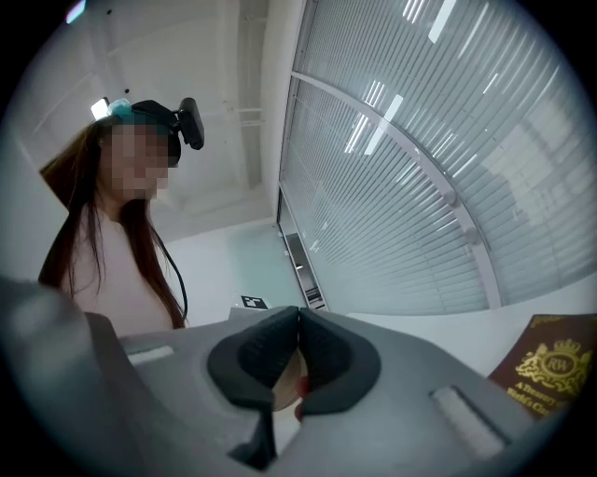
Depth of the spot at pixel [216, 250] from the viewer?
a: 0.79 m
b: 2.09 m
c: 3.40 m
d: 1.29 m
b: 2.09 m
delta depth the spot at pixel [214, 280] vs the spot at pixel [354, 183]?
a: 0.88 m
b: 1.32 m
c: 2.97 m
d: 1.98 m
b: 1.32 m
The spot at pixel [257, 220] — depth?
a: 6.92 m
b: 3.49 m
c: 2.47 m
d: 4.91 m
c: 2.47 m
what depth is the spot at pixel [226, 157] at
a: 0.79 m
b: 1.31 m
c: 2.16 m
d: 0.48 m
c: 2.16 m
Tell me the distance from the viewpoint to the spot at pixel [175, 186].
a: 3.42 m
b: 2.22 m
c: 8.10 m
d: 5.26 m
b: 2.22 m
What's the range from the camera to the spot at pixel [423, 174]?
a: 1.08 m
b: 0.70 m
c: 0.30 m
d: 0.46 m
c: 0.30 m
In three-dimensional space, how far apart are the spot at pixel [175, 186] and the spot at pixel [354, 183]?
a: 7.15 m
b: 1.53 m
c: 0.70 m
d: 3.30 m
d: 3.30 m
